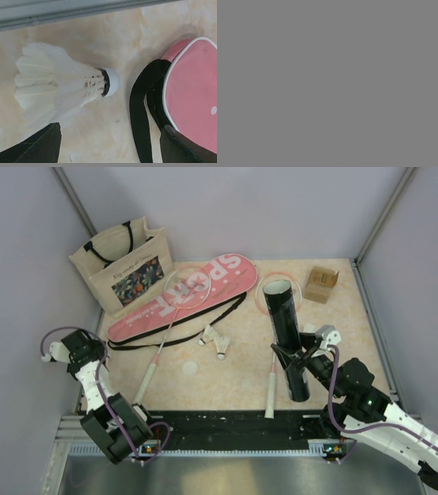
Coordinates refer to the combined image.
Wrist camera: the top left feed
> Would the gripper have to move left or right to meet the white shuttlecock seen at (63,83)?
left
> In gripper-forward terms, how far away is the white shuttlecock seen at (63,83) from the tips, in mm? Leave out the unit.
44
